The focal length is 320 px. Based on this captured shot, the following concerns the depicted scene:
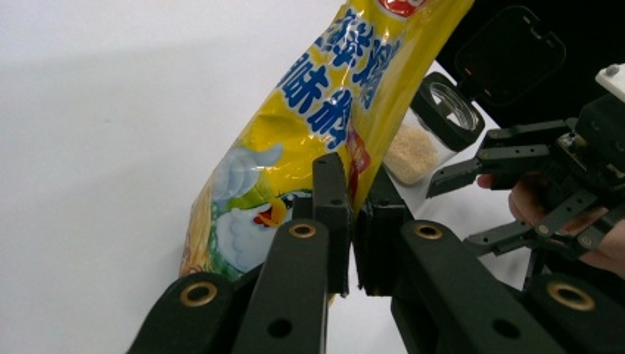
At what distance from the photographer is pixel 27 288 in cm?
14.7

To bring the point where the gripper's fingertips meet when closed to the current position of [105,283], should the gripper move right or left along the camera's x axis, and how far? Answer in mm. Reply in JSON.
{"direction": "left", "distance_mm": 116}

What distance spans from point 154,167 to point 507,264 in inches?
14.57

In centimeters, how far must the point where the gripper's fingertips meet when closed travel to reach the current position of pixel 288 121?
4.2

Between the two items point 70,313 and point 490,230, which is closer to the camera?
point 70,313

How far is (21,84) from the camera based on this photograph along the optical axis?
0.193 meters

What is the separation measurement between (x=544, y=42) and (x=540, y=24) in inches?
0.64

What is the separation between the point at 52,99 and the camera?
198 millimetres

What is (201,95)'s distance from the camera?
259mm

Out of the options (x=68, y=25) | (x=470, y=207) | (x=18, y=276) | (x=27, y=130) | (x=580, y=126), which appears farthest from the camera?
(x=470, y=207)

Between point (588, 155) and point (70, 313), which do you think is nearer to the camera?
point (70, 313)

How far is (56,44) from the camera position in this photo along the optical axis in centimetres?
21.9

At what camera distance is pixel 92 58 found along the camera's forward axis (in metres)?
0.226

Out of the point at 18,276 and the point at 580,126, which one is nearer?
the point at 18,276

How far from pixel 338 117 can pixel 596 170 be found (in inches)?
7.53

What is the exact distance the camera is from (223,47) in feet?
0.988

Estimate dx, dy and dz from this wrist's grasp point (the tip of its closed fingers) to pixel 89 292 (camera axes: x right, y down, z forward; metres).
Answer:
(-0.121, 0.051, 0.045)

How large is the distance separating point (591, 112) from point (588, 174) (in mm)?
40

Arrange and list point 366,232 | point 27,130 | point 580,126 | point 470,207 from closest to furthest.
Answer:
point 366,232 → point 27,130 → point 580,126 → point 470,207

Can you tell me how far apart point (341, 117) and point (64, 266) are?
154 mm

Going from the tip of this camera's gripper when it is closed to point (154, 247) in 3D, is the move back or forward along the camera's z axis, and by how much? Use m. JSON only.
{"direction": "forward", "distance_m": 0.070}

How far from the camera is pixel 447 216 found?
344 mm

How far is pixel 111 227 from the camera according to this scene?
17.7 cm

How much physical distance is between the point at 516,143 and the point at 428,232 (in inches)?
8.16

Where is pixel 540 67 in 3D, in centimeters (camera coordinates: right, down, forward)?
(20.9, -10.0, 28.8)

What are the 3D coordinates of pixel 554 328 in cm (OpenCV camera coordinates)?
(4.0, 2.5, 5.1)

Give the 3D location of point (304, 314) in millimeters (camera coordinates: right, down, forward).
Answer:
(-1, 23, 52)
